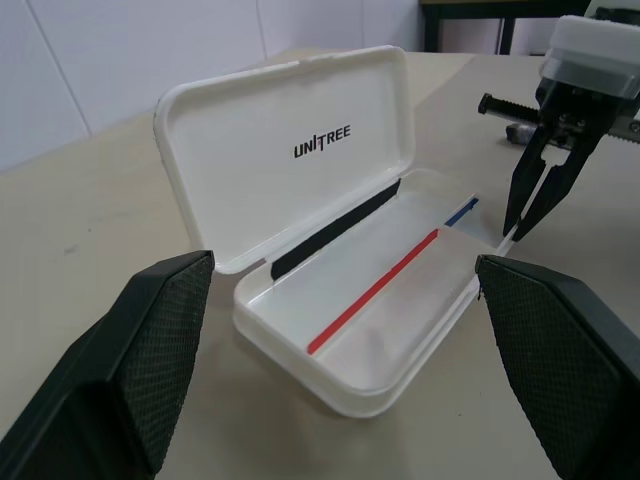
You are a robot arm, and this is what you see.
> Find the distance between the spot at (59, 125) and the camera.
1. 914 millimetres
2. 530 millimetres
2.
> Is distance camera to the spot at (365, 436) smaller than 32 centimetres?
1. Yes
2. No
1.
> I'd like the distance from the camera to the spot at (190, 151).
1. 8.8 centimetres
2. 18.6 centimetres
2.
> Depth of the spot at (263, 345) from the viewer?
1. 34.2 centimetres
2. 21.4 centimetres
2.
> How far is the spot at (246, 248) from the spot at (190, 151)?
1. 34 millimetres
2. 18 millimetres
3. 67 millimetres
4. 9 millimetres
3.
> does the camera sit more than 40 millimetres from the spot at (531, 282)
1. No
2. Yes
2.
